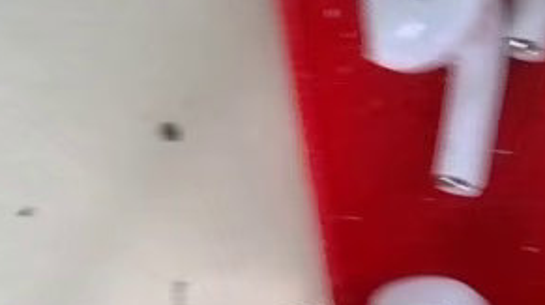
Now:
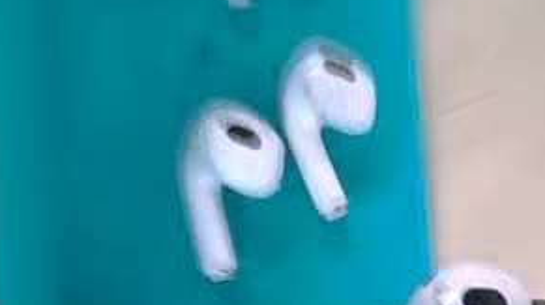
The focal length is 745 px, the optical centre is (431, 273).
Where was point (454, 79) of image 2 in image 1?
out of view
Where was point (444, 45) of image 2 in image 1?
out of view
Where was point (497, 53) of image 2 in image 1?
out of view
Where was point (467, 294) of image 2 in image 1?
moved
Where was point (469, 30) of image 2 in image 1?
out of view
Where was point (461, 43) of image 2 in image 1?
out of view
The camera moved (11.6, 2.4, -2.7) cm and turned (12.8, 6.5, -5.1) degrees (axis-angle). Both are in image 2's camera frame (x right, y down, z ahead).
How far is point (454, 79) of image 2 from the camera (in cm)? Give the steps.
Same point in image 1: out of view, so can't triangulate
Depth by eye: about 19.7 cm
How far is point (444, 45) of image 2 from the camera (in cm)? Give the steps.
Same point in image 1: out of view, so can't triangulate
Depth by eye: about 19.7 cm
